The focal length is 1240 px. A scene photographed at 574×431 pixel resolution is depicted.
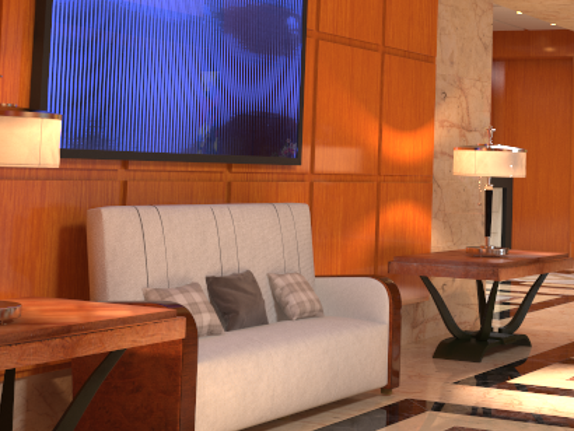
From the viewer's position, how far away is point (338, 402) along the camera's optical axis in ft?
20.1

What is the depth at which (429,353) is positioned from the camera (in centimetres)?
776

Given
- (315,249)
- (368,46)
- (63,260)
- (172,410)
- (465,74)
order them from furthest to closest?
1. (465,74)
2. (368,46)
3. (315,249)
4. (63,260)
5. (172,410)

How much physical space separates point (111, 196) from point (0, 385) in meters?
0.91

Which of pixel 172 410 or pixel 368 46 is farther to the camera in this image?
pixel 368 46

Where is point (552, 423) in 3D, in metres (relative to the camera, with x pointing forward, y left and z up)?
(5.67, -1.20, -0.94)

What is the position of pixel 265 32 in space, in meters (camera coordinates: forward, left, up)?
(6.40, 0.12, 0.94)

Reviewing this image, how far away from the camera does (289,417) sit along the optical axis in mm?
5639

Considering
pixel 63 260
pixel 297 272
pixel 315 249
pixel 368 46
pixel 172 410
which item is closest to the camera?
pixel 172 410

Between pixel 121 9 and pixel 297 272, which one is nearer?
pixel 121 9

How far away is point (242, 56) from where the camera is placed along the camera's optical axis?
6.24 metres

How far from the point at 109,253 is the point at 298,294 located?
3.82 feet

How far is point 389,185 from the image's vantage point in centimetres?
778

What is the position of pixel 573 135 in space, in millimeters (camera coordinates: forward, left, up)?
(16035, -3751, 1034)

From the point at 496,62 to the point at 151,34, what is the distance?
39.1ft

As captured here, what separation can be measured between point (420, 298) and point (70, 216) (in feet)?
11.4

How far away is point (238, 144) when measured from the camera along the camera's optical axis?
246 inches

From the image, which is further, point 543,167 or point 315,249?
point 543,167

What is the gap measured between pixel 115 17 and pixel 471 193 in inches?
164

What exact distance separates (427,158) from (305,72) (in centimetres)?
165

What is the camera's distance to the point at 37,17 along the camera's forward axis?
507cm

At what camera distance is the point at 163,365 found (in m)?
4.86

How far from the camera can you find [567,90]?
16.4 metres
